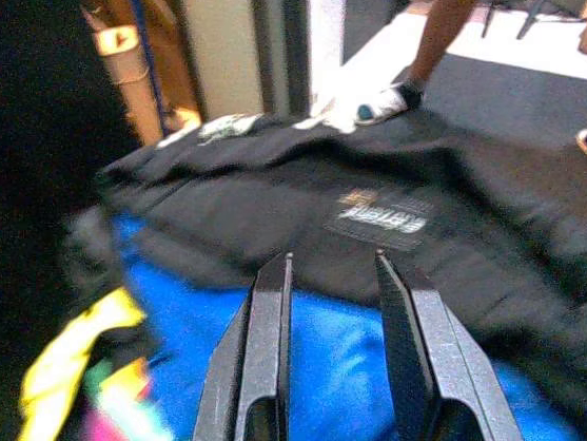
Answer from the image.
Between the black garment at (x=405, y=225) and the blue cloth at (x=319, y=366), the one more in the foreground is the blue cloth.
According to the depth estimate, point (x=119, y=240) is 24.5 centimetres from the camera.
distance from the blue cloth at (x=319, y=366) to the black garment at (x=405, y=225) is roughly 7.2 centimetres
